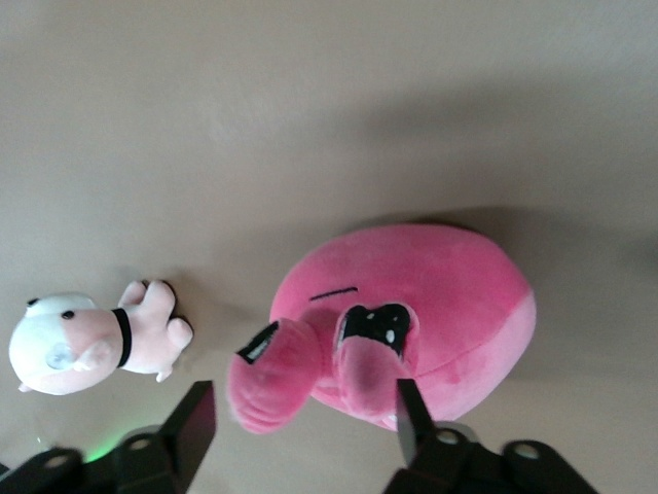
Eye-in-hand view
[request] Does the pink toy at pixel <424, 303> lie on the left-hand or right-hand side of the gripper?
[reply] Right, that's it.
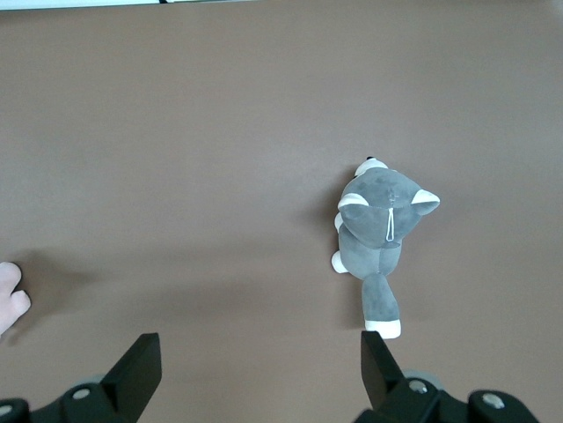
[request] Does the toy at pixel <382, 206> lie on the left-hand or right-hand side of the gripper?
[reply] Right, that's it.
